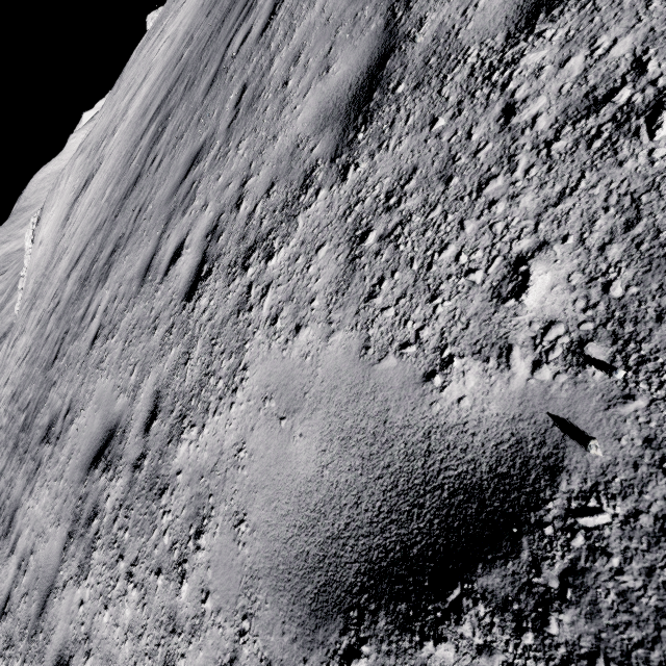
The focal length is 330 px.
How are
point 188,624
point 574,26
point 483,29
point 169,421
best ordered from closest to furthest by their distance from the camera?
point 574,26, point 483,29, point 188,624, point 169,421

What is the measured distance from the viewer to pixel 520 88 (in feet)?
4.46

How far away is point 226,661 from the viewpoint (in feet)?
5.08

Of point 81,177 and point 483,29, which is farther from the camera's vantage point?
point 81,177

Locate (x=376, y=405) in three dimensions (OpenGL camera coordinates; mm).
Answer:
(180, -302, -1391)

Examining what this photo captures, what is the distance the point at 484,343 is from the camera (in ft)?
3.78

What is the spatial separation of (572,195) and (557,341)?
1.65ft

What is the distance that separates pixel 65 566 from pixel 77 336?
544 centimetres

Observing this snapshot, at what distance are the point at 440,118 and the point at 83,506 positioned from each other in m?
4.91

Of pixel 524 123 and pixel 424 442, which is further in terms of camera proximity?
pixel 524 123

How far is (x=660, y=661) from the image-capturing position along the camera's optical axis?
27.6 inches

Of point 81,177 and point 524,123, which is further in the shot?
point 81,177

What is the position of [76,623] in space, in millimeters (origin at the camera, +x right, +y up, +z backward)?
(-2228, -2526, -2893)

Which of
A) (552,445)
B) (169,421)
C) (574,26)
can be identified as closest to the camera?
(552,445)

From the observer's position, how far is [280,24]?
4.20 meters

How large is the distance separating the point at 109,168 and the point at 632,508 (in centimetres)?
2076

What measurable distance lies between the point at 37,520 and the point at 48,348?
7539 millimetres

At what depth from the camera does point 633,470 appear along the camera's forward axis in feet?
2.66

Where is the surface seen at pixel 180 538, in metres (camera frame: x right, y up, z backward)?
(-0.98, -1.32, -2.13)

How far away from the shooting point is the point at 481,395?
1109 mm

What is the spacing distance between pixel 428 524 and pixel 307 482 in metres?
0.61

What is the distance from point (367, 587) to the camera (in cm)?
118

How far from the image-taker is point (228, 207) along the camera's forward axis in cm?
333
